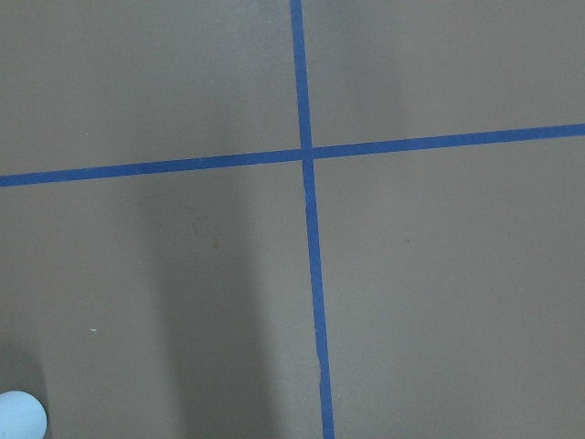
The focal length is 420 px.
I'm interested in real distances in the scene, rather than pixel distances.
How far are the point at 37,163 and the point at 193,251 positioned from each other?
16.3 cm

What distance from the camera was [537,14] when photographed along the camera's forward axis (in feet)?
1.186

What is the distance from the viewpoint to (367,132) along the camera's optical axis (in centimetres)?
37.0

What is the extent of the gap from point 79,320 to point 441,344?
0.329 meters

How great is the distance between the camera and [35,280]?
0.386m

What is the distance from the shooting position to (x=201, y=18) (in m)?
0.372

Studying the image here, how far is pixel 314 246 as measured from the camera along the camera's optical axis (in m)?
0.376

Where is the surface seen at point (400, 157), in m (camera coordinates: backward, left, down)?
(-0.370, -0.095, -0.053)

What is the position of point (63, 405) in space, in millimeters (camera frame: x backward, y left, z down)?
(-389, 212, 174)

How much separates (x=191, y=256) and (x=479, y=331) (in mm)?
266

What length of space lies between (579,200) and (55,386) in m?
0.501

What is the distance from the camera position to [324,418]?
0.381 m

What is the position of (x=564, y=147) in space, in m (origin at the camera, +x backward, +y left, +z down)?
(-0.365, -0.236, -0.061)

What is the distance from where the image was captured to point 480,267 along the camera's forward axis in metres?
0.372

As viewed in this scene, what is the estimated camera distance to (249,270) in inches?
14.90

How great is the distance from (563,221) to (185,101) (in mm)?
350

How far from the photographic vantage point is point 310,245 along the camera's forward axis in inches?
14.80

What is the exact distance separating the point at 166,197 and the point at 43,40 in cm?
17.9
